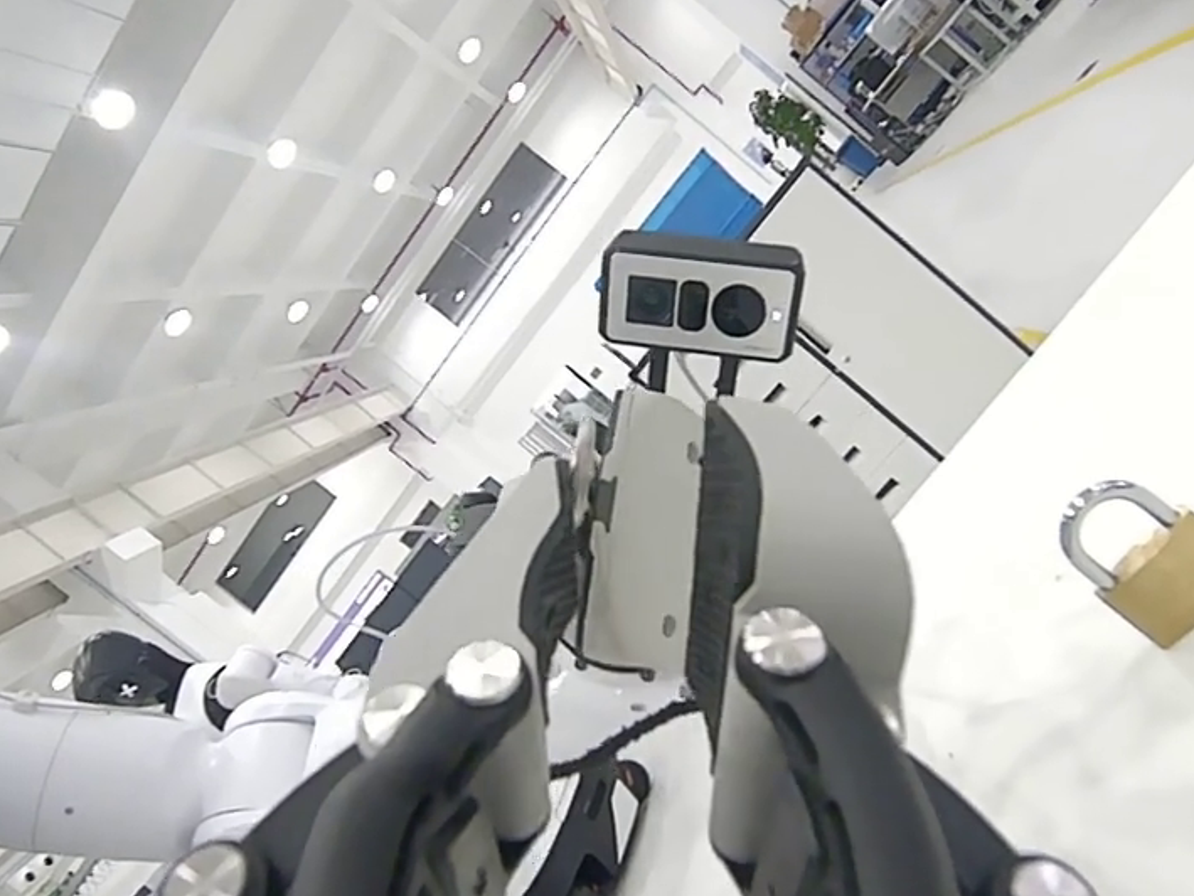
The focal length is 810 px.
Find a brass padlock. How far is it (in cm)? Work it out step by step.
Pixel: (1164, 585)
Edges: (1105, 604), (1179, 512)
Size in the image = sqrt((1179 - 1105)^2 + (604 - 512)^2) = 118 px
Physical size: about 4.2 cm
Distance = focal length * physical size / size in the image = 810 * 4.2 / 118 = 28.8 cm
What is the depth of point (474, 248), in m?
7.131
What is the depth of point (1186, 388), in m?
0.384
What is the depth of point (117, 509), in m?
5.936
